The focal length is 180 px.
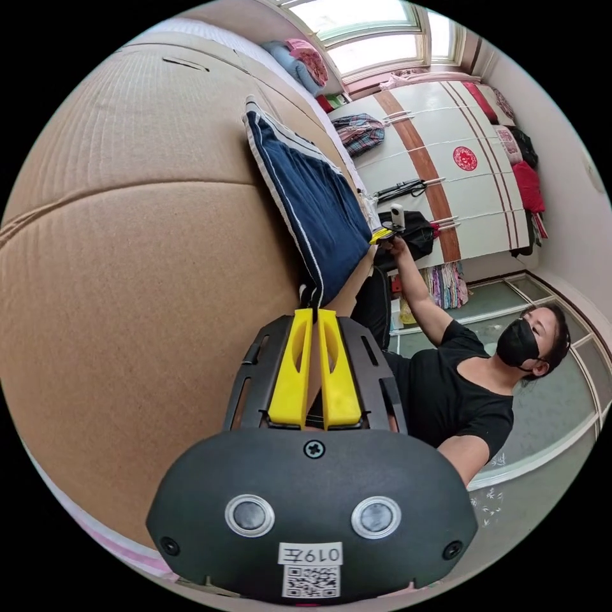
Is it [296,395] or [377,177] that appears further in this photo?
[377,177]

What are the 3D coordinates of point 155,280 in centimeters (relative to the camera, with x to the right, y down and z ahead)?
(-10.1, -1.9, 9.0)

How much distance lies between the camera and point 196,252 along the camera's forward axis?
12.0 centimetres

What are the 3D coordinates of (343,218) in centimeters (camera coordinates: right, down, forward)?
(8.6, -23.5, 42.0)

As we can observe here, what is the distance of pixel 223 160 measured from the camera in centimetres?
15.1

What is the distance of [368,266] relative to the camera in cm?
68.7

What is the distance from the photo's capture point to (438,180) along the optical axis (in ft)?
4.962

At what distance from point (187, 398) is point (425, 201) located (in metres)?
2.627

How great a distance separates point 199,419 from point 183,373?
0.114 ft

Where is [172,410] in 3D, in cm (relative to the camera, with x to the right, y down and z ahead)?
(-8.7, 6.4, 8.3)

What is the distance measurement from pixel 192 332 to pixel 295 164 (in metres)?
0.339

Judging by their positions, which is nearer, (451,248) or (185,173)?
(185,173)

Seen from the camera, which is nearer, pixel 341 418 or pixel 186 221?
pixel 341 418

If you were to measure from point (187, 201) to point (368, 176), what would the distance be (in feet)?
8.400

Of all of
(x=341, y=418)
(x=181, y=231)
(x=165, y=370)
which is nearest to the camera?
(x=341, y=418)

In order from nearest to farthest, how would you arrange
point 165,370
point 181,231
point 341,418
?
point 341,418
point 165,370
point 181,231

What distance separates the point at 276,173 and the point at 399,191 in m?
2.329

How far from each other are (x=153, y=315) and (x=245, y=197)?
0.160m

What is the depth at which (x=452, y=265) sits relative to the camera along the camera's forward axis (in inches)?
77.14

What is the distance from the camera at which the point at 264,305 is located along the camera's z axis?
17.6 centimetres

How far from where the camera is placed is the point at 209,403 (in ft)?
0.352

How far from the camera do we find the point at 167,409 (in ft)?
0.265

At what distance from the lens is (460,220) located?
62.93 inches
